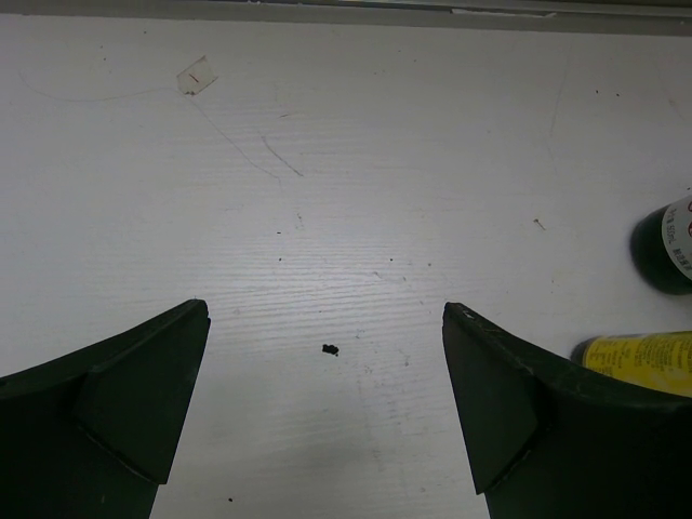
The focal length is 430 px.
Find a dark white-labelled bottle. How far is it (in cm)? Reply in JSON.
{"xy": [663, 251], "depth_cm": 28.0}
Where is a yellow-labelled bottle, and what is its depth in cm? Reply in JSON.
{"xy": [640, 363], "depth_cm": 22.5}
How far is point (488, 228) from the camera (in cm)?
29.9
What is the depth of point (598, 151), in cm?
32.8
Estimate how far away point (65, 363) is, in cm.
8.9
